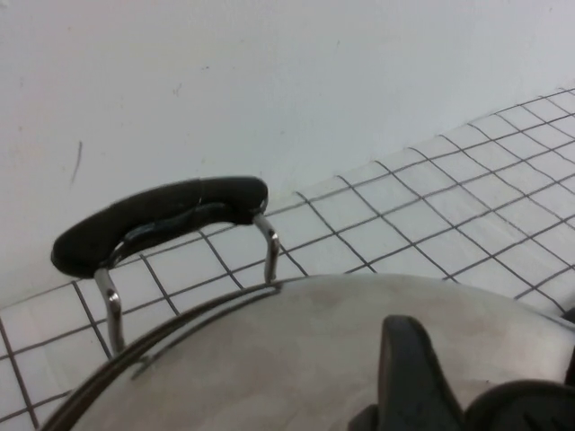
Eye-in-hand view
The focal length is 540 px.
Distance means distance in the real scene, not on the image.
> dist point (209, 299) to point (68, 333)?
3.7 in
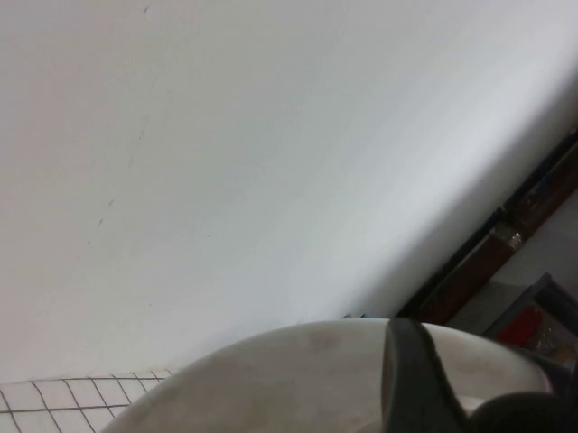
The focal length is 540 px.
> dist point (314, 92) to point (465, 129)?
13.3 in
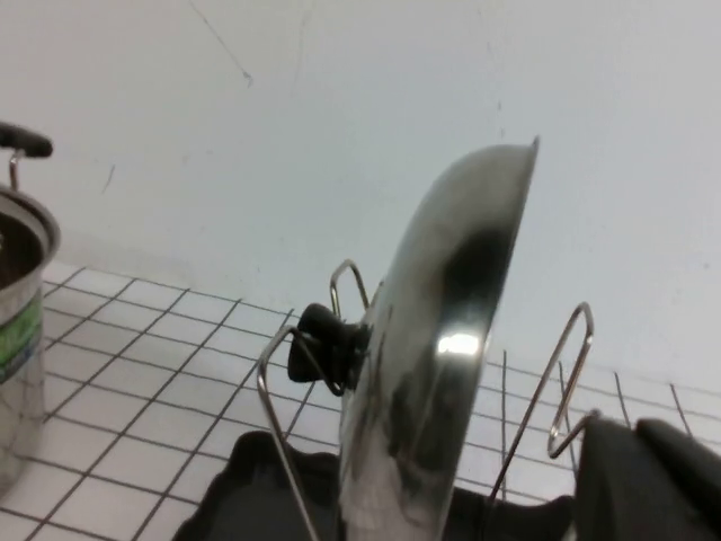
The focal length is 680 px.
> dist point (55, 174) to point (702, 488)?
22.8 in
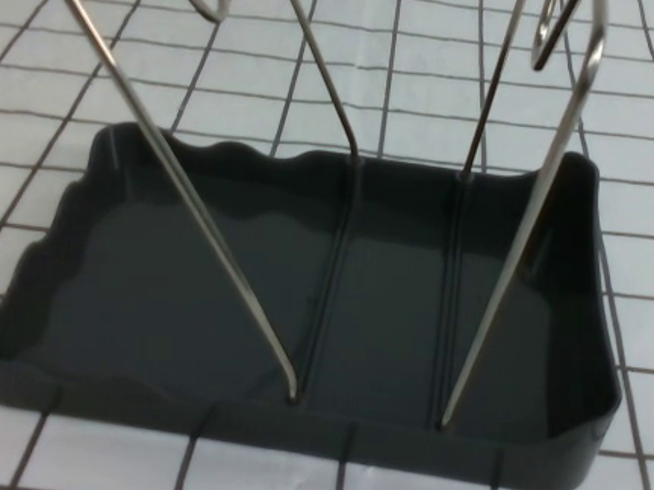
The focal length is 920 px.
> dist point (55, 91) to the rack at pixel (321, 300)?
7.4 in
